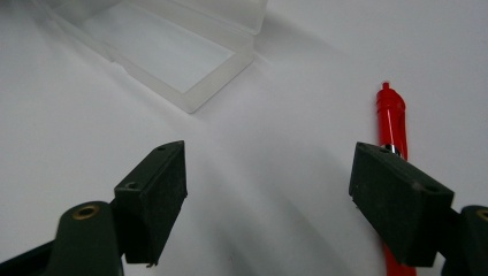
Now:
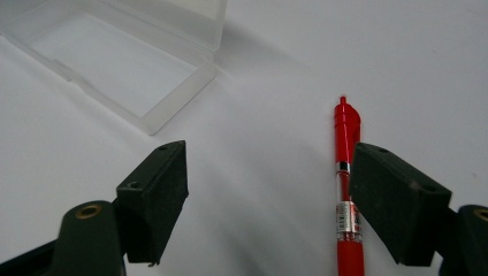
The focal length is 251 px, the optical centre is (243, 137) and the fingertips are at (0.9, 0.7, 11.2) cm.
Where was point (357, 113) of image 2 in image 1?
[401, 98]
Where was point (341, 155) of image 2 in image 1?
[385, 139]
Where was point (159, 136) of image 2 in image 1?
[198, 114]
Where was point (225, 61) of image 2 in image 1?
[263, 47]
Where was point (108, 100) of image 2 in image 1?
[150, 79]
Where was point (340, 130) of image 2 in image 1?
[383, 115]
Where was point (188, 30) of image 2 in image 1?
[229, 14]
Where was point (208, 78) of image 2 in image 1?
[246, 63]
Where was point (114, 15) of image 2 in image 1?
[155, 2]
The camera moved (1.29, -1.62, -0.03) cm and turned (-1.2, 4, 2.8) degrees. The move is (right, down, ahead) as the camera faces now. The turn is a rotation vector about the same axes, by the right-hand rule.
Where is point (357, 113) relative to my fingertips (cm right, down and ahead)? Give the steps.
In image 1: (401, 98)
Lens distortion: small
Corrected for the turn = (401, 98) rotated by (1.2, -4, -2.8) degrees = (376, 87)
Shift in y = 87 - 113 = -26 px
Pixels from centre = 87 - 137 = -50 px
Depth = (focal length * move down - pixels from centre * move ahead) / shift = (251 * (-1.62) - (-50) * (-0.03)) / (-26) = (-406.62 - 1.5) / (-26) = -408.12 / (-26) = 15.7 cm
Right of the camera = (x - centre x) * depth / focal length = (357 - 243) * 15.7 / 251 = 7.1 cm
Down from the camera = (y - centre y) * depth / focal length = (113 - 137) * 15.7 / 251 = -1.5 cm
Offset = (right, down, depth) - fingertips = (7.1, -1.5, 15.7) - (0.9, 0.7, 11.2) = (6.2, -2.2, 4.5) cm
Between the fingers? no
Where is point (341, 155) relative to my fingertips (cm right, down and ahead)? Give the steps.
In image 1: (385, 139)
Lens distortion: small
Corrected for the turn = (385, 139) rotated by (1.2, -4, -2.8) degrees = (363, 127)
Shift in y = 127 - 155 = -28 px
Pixels from centre = 127 - 137 = -10 px
Depth = (focal length * move down - pixels from centre * move ahead) / shift = (251 * (-1.62) - (-10) * (-0.03)) / (-28) = (-406.62 - 0.3) / (-28) = -406.92 / (-28) = 14.5 cm
Right of the camera = (x - centre x) * depth / focal length = (341 - 243) * 14.5 / 251 = 5.7 cm
Down from the camera = (y - centre y) * depth / focal length = (155 - 137) * 14.5 / 251 = 1.0 cm
Offset = (right, down, depth) - fingertips = (5.7, 1.0, 14.5) - (0.9, 0.7, 11.2) = (4.8, 0.3, 3.3) cm
Between the fingers? no
